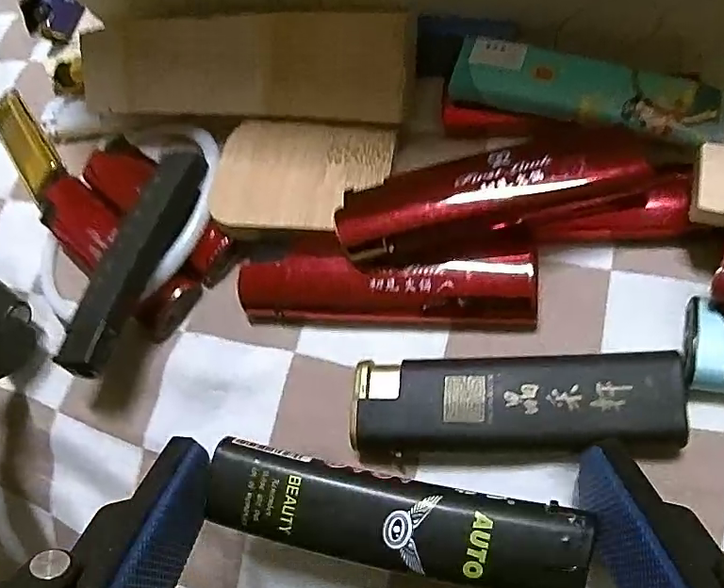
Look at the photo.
The camera is separated from the surface at 392,51 by 158 millimeters.
As far as I can tell, the surface at 519,281 is 139 millimeters from the camera.
In this image, the depth of the surface at 447,549 is roughly 102 millimeters.
